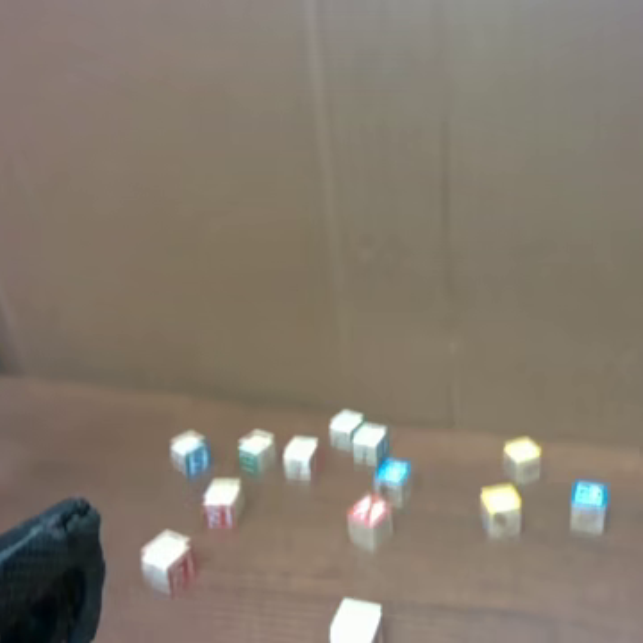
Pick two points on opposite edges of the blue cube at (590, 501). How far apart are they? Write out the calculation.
Actual size ≈ 4.7 cm
Edge pixels: (590, 481), (590, 534)
Apparent size = 534 - 481 = 53 px
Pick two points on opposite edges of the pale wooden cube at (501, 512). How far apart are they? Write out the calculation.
Actual size ≈ 4.5 cm
Edge pixels: (501, 484), (501, 536)
Apparent size = 536 - 484 = 52 px
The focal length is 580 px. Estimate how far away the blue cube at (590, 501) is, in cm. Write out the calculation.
Depth = focal length × actual size / apparent size = 580 × 4.7 / 53 = 51.4 cm
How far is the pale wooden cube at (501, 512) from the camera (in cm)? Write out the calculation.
Depth = focal length × actual size / apparent size = 580 × 4.5 / 52 = 50.2 cm
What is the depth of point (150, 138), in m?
0.73
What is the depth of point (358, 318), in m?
0.70
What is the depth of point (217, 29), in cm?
64.9
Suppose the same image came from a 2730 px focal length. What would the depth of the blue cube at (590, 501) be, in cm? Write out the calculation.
Depth = focal length × actual size / apparent size = 2730 × 4.7 / 53 = 242.1 cm
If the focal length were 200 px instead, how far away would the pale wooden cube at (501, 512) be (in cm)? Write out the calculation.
Depth = focal length × actual size / apparent size = 200 × 4.5 / 52 = 17.3 cm
